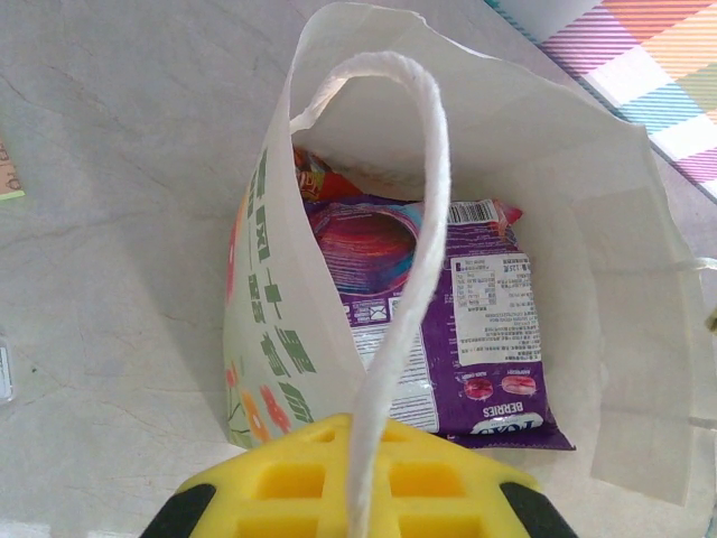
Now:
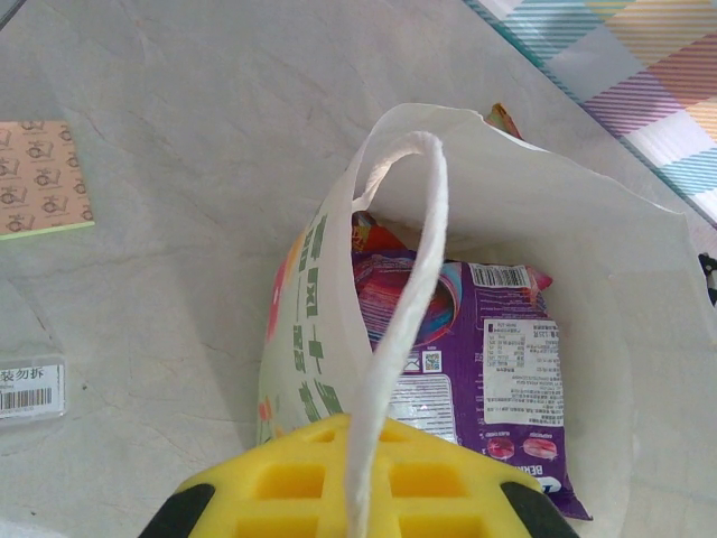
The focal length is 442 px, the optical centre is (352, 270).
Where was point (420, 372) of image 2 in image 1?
[388, 320]
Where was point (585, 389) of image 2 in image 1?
[556, 322]
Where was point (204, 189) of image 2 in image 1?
[146, 150]
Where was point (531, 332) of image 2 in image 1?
[501, 267]
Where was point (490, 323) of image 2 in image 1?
[457, 262]
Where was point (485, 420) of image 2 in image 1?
[460, 363]
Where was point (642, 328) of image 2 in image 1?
[610, 253]
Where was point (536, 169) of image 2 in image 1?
[493, 87]
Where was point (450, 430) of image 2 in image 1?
[424, 376]
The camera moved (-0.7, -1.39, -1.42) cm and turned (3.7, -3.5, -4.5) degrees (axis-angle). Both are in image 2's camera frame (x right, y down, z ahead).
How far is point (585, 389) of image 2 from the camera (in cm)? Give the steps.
Same point in image 1: (556, 322)
Lens distortion: small
Without the rotation = (556, 322) rotated by (-3.7, 3.5, 4.5) degrees = (586, 371)
Parallax in y = 371 - 389 = -18 px
Pixels from centre = 371 - 270 = 101 px
Depth = (focal length · move down - pixels from centre · move ahead) / parallax = (442 · (-1.39) - 101 · (-1.42)) / (-18) = (-614.38 - (-143.42)) / (-18) = -470.96 / (-18) = 26.2 cm
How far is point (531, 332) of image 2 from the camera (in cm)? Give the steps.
Same point in image 1: (501, 267)
Lens distortion: small
Without the rotation = (501, 267) rotated by (-3.7, 3.5, 4.5) degrees = (531, 309)
Parallax in y = 309 - 332 = -23 px
Pixels from centre = 309 - 270 = 39 px
Depth = (focal length · move down - pixels from centre · move ahead) / parallax = (442 · (-1.39) - 39 · (-1.42)) / (-23) = (-614.38 - (-55.38)) / (-23) = -559 / (-23) = 24.3 cm
